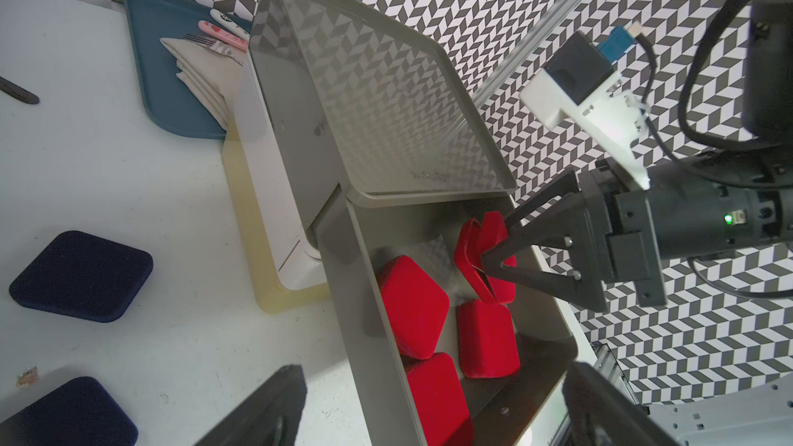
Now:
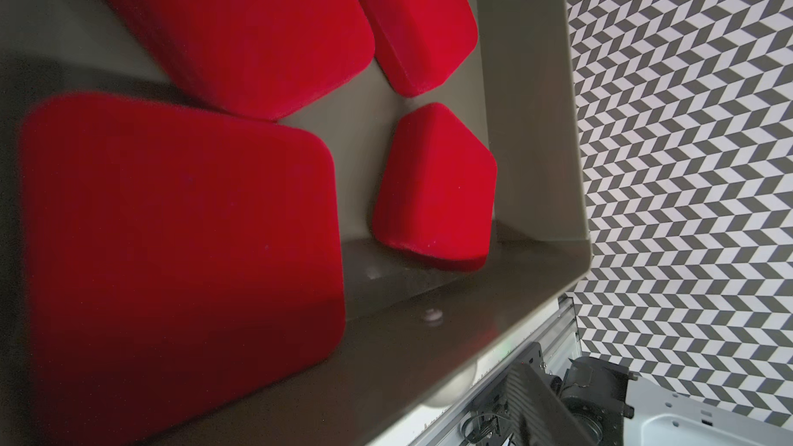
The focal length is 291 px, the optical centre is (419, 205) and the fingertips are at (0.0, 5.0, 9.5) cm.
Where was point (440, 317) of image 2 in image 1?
[508, 411]
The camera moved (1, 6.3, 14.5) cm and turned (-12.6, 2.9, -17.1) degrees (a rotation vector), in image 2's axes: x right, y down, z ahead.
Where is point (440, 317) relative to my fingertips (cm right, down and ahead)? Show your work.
In image 1: (508, 411)
Lens distortion: small, but non-square pixels can throw off triangulation
Depth by eye ≈ 10.9 cm
Right of the camera ≈ 0.8 cm
Down from the camera ≈ 3.9 cm
Offset = (right, down, depth) - fingertips = (0.8, 3.9, 10.9) - (0.0, 5.0, 9.5) = (0.8, -1.1, 1.4) cm
Would the fingertips close on that exact spot? no
